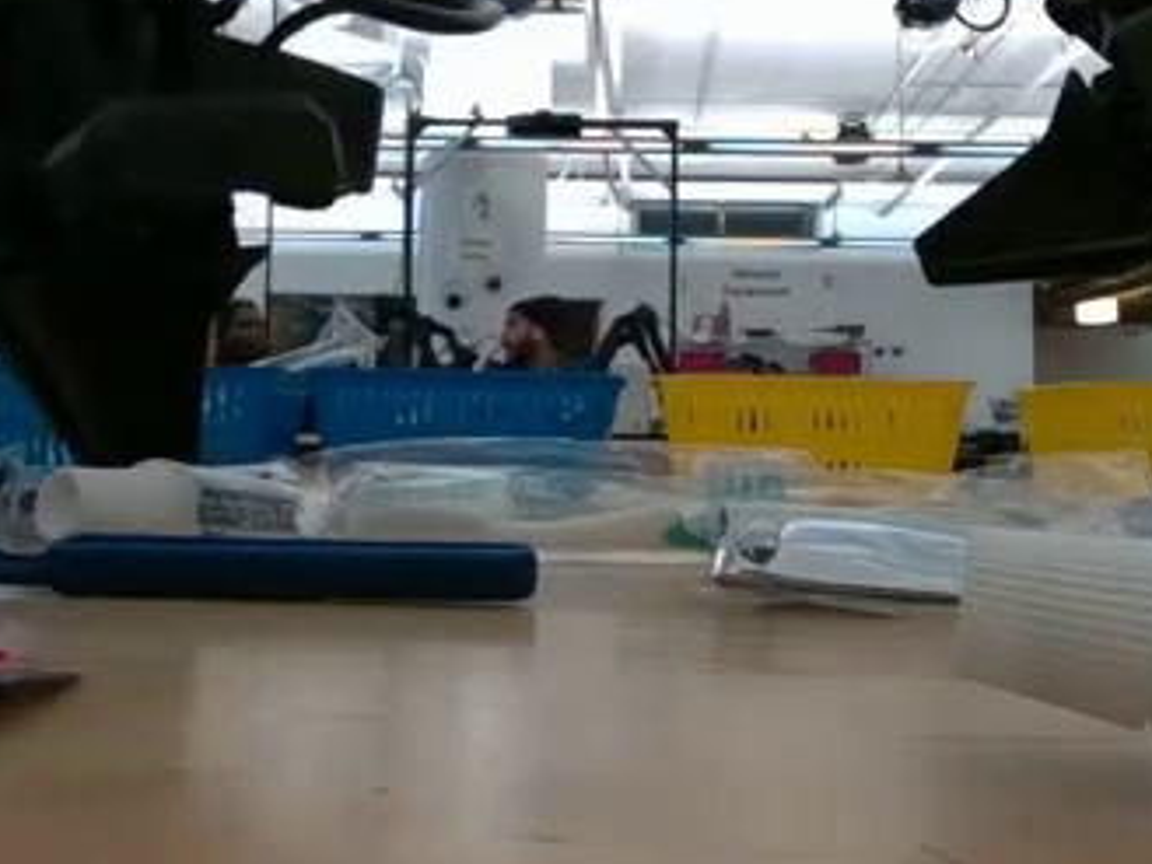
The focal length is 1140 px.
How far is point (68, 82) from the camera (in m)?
0.280
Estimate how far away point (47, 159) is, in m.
0.222
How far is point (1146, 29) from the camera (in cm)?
32.7
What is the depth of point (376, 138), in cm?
33.8
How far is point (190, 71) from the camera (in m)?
0.298
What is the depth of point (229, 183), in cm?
23.5
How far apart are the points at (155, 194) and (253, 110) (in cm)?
2.8
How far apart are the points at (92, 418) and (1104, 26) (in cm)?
29.8
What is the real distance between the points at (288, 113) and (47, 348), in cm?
8.7
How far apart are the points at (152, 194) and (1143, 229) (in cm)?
28.7
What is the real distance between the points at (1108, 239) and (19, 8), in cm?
32.1
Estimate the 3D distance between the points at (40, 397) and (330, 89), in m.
0.114
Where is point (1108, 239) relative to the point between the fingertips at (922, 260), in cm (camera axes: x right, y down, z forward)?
4.3, -0.5, -6.2
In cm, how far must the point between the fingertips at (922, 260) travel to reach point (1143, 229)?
8.9
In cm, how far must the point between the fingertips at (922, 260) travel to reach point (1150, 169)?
9.4
